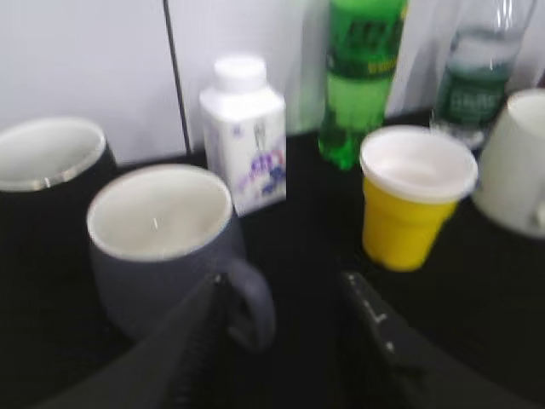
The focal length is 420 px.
lens-to-pixel (141, 275) distance = 20.8cm
lens-to-pixel (100, 44) distance = 32.6cm
lens-to-pixel (460, 369) distance = 7.3cm
lens-to-pixel (119, 325) distance = 24.4cm
